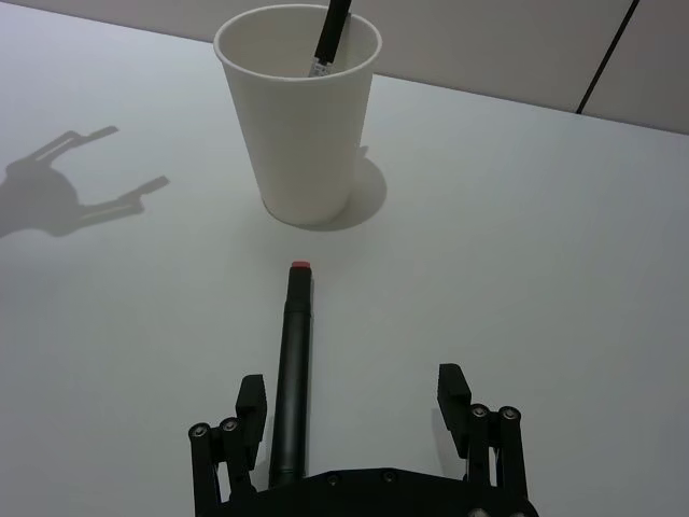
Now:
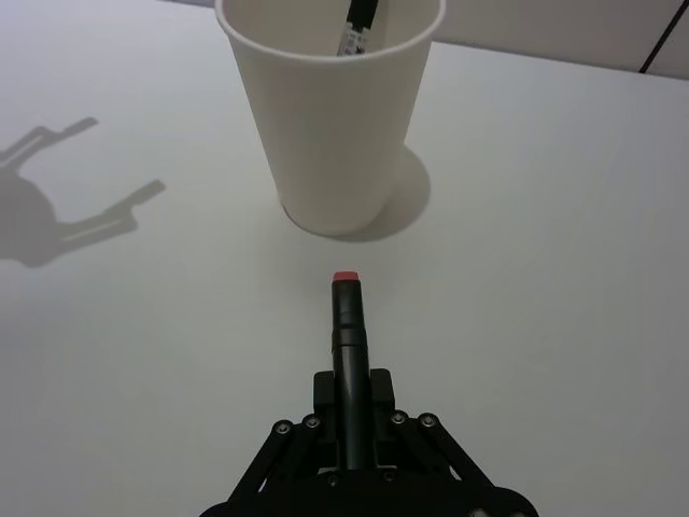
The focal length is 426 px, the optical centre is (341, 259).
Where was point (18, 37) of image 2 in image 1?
[58, 61]
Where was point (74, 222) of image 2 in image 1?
[93, 205]
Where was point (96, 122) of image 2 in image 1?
[117, 129]
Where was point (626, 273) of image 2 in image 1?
[542, 266]
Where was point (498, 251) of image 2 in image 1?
[437, 244]
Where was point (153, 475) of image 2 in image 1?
[139, 391]
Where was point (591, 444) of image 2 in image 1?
[494, 391]
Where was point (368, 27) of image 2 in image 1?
[331, 61]
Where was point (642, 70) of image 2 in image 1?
[577, 111]
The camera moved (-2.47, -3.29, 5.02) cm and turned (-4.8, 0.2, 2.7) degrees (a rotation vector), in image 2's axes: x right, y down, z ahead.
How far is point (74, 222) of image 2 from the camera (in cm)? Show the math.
Match in image 1: (93, 205)
Lens distortion: small
Without the rotation = (93, 205) rotated by (4.8, -0.2, -2.7) degrees = (85, 180)
Shift in y = 180 - 222 = -42 px
Pixels from centre = 180 - 259 = -79 px
Depth = (focal length * move down - pixels from centre * move ahead) / shift = (426 * (-3.29) - (-79) * 5.02) / (-42) = (-1401.54 - (-396.58)) / (-42) = -1004.96 / (-42) = 23.9 cm
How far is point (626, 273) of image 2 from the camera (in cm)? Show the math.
Match in image 1: (542, 266)
Lens distortion: small
Without the rotation = (542, 266) rotated by (4.8, -0.2, -2.7) degrees = (540, 221)
Shift in x = 540 - 626 = -86 px
Pixels from centre = 540 - 341 = 199 px
Depth = (focal length * move right - pixels from centre * move ahead) / shift = (426 * (-2.47) - 199 * 5.02) / (-86) = (-1052.22 - 998.98) / (-86) = -2051.2 / (-86) = 23.9 cm
